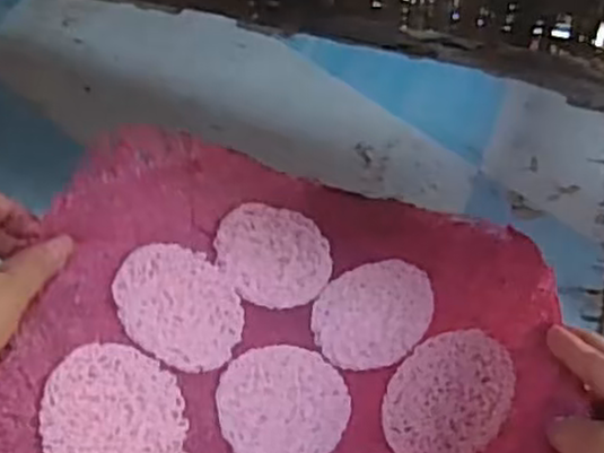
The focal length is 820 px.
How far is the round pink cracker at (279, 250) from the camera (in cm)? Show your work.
Edges: (215, 256), (331, 256)
Actual size ≈ 7.6 cm
Size in the image = 331 − 215 = 116 px
Depth = focal length × actual size / size in the image = 820 × 7.6 / 116 = 53.7 cm
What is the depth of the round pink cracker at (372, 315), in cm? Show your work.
Edges: (311, 315), (433, 315)
Actual size ≈ 7.6 cm
Size in the image = 433 − 311 = 122 px
Depth = focal length × actual size / size in the image = 820 × 7.6 / 122 = 51.1 cm
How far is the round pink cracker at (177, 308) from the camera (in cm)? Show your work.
Edges: (115, 308), (243, 308)
Actual size ≈ 7.5 cm
Size in the image = 243 − 115 = 128 px
Depth = focal length × actual size / size in the image = 820 × 7.5 / 128 = 48.0 cm
